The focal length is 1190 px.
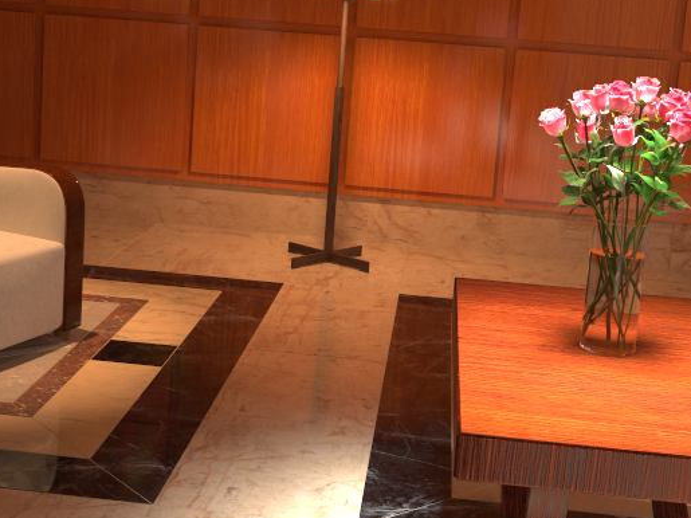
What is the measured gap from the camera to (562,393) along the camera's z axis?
230 cm

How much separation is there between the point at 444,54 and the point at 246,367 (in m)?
2.45

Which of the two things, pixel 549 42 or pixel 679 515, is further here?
pixel 549 42

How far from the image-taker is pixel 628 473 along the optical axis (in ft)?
6.70

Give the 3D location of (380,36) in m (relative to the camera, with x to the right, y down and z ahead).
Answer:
(0.18, -1.11, 5.90)

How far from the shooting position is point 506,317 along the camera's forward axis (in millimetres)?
2819

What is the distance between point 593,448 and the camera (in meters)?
2.04

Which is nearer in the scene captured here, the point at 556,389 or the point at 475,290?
the point at 556,389

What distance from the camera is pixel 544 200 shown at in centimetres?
598

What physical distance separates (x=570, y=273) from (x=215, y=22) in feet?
7.11

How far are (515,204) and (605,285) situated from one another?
3518mm

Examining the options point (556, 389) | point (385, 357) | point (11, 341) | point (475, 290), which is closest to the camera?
point (556, 389)

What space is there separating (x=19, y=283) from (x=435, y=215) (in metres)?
2.75

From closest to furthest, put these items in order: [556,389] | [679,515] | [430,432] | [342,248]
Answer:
1. [556,389]
2. [679,515]
3. [430,432]
4. [342,248]

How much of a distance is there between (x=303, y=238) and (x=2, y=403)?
2.77 metres

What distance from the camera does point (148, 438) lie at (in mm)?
3347

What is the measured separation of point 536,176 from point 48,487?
3563 millimetres

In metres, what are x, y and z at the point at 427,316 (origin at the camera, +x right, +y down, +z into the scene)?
(0.33, 0.23, 4.82)

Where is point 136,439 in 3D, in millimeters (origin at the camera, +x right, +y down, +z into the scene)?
(-580, 498, 3331)

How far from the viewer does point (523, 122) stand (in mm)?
5911

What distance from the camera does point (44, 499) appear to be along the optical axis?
2917 millimetres

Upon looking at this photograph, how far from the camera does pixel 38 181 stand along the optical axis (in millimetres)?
4034

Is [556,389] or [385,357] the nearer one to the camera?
[556,389]
